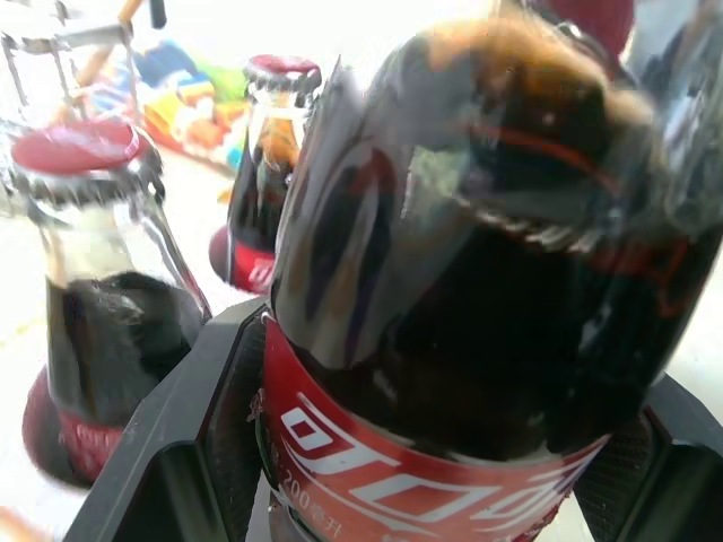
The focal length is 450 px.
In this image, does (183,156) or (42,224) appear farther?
(183,156)

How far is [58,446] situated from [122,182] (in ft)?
0.281

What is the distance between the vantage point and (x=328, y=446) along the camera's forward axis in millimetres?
60

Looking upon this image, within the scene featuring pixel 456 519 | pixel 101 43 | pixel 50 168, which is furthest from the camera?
pixel 101 43

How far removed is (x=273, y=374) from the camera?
0.066 m

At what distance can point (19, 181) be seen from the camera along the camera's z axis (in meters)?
0.097

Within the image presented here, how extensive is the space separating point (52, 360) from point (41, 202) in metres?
0.049

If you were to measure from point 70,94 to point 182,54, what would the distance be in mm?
193

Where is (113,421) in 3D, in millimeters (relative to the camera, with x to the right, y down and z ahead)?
(-70, 42, 127)

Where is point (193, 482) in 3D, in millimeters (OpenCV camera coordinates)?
(-22, 28, 60)

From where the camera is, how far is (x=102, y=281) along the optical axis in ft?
0.373

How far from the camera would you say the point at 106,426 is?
127 millimetres

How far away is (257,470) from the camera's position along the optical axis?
0.244 feet

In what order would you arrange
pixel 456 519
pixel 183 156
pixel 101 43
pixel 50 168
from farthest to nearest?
pixel 183 156 → pixel 101 43 → pixel 50 168 → pixel 456 519

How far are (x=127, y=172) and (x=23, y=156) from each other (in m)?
0.023

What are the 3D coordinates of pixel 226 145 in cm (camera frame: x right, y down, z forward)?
(-12.9, -12.5, 43.3)

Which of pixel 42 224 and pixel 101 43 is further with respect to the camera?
pixel 101 43

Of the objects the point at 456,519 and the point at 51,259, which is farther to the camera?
the point at 51,259

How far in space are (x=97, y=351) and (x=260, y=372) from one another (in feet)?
0.229

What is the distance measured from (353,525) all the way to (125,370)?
0.087 meters

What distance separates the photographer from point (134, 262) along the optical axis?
11.5 cm

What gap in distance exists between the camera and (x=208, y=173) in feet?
1.468

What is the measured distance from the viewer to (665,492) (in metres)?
0.061
